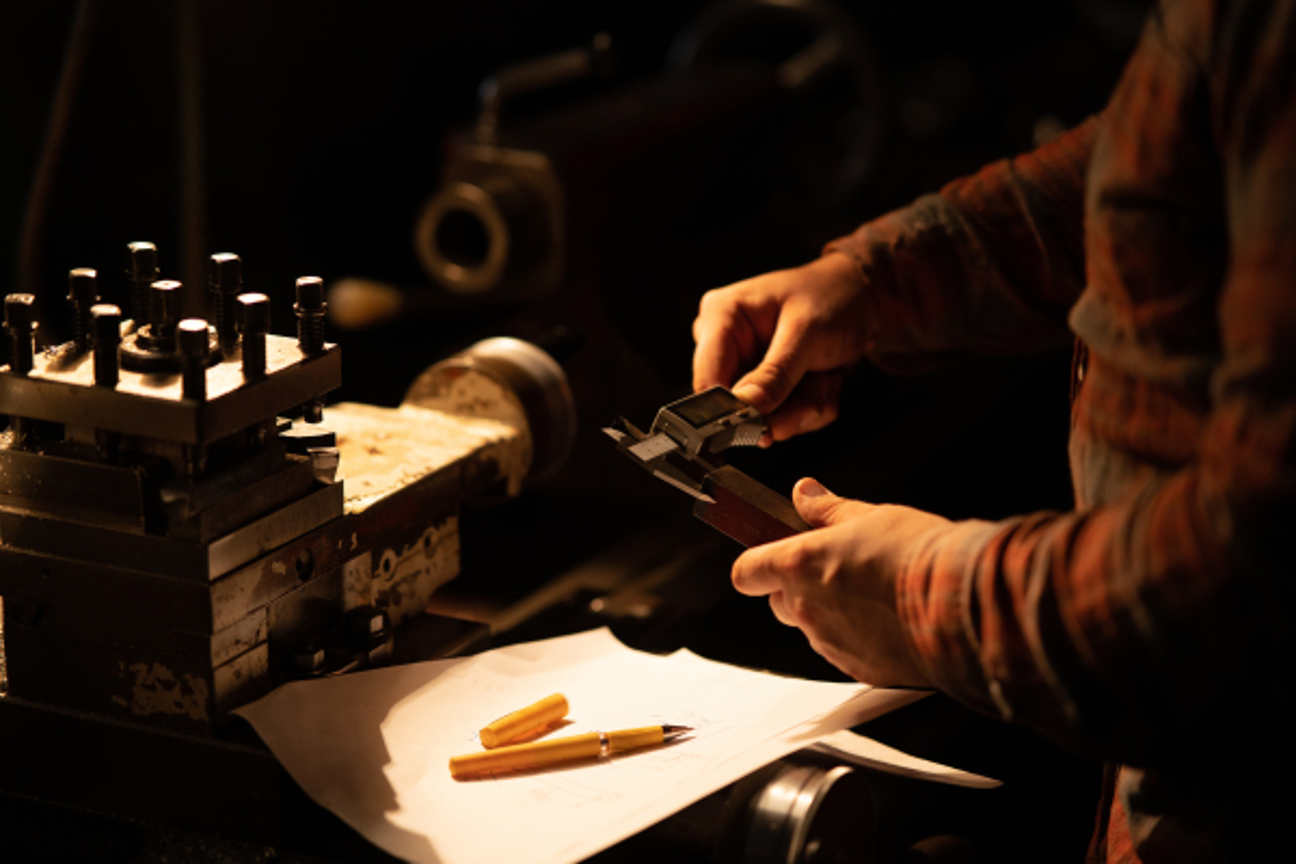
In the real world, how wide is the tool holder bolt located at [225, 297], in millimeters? 15
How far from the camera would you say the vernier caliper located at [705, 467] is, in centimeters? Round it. 115
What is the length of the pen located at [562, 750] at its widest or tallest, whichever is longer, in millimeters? 133
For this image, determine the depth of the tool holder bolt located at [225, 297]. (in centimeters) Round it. 111
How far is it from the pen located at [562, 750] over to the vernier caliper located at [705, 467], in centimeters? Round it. 18
